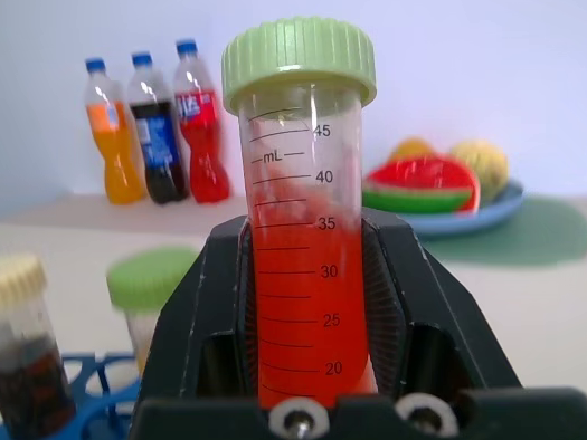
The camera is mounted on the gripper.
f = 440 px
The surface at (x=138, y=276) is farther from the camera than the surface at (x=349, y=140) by 59 mm.
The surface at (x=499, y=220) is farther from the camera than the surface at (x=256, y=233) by 373 mm.
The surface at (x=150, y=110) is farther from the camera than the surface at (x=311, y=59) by 624 mm.
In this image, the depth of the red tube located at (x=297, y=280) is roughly 90 mm.
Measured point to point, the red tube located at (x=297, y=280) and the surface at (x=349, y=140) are 30 mm apart.
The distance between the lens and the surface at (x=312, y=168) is 87 mm.
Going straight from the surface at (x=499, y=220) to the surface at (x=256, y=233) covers 433 mm.
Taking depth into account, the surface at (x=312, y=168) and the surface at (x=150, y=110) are 682 mm apart.
